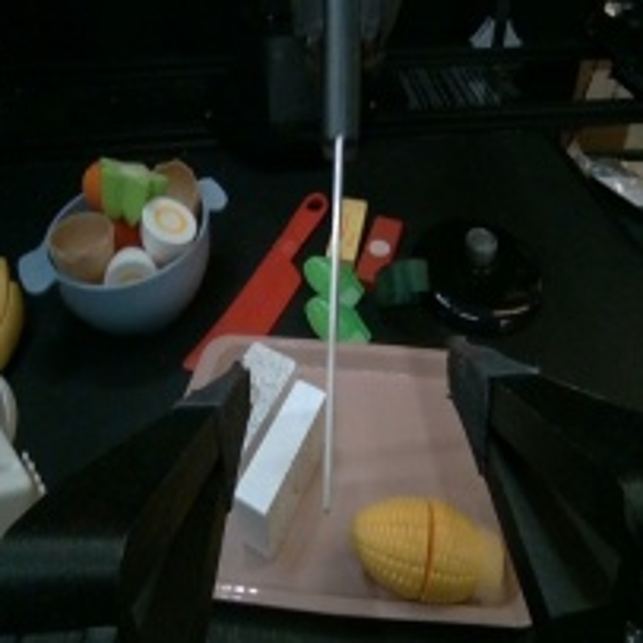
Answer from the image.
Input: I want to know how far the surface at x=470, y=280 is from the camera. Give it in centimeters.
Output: 44.5 cm
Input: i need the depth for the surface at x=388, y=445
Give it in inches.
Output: 13.9 in
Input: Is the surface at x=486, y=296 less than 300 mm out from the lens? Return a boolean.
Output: false
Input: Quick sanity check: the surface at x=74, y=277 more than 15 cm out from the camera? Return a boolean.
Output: true
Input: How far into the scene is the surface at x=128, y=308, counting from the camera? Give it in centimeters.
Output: 38.6 cm
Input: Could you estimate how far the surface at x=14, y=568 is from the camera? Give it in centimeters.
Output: 7.2 cm
